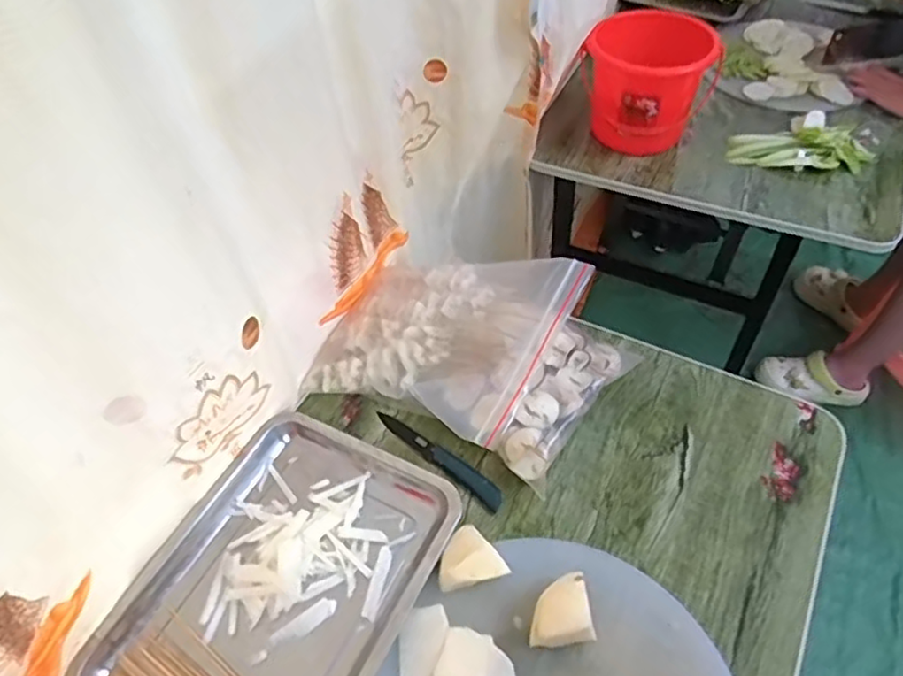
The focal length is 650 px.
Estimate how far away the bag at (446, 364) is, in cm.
78.7
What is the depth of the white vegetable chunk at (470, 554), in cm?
64.7
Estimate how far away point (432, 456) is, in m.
0.749
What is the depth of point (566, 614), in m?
0.591
